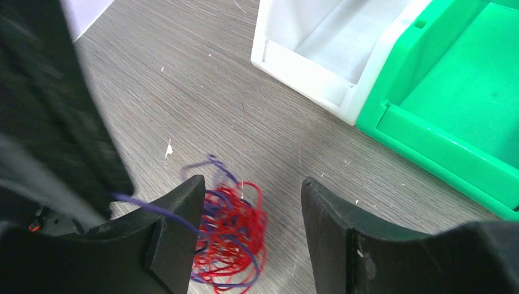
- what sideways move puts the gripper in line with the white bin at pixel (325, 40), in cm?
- 7.6 cm to the right.
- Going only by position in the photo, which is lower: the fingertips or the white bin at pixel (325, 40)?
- The fingertips.
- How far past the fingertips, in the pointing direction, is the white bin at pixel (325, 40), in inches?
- 7.2 in.
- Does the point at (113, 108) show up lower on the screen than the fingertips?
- No.
